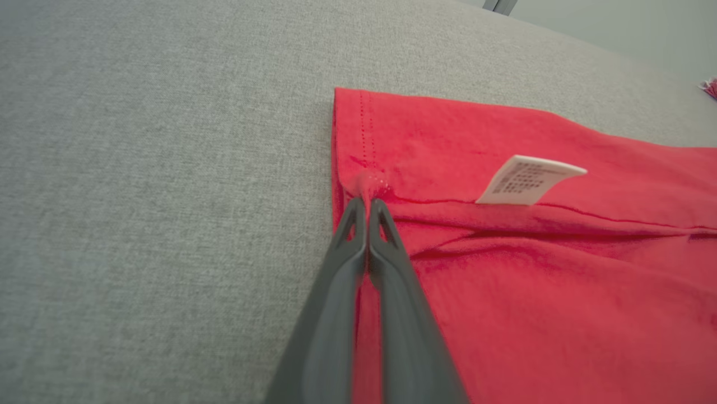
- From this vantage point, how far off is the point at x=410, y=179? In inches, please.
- 5.0 inches.
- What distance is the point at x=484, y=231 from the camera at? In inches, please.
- 4.8 inches.
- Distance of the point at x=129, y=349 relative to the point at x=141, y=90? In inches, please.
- 4.9 inches.
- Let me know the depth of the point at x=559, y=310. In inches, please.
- 4.5 inches.
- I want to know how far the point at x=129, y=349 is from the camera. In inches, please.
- 3.4 inches.
